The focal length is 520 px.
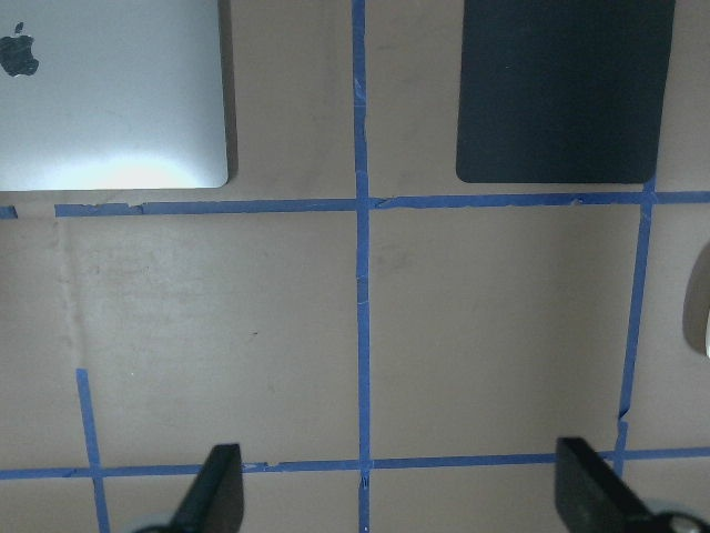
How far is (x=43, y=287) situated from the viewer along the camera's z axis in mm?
422

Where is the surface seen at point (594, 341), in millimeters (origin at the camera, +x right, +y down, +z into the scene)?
(208, 64, 451)

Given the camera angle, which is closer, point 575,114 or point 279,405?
point 575,114

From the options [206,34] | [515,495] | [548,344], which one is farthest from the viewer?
[515,495]

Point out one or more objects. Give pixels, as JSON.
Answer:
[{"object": "mouse", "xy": [708, 343]}]

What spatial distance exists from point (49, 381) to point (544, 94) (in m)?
0.473

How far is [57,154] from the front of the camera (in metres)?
0.395

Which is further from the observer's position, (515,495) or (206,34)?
(515,495)

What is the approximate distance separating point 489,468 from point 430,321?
0.156 metres

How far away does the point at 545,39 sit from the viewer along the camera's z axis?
390 mm

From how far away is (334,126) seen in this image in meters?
0.402

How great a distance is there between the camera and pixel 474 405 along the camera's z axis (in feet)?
1.514

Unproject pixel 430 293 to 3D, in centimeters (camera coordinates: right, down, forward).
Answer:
(6.3, 2.2, 43.6)

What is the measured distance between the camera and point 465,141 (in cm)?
40.7

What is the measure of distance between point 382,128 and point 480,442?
292mm

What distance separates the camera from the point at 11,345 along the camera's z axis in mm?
432

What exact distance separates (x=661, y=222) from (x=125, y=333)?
1.504 ft

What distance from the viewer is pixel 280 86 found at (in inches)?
15.51
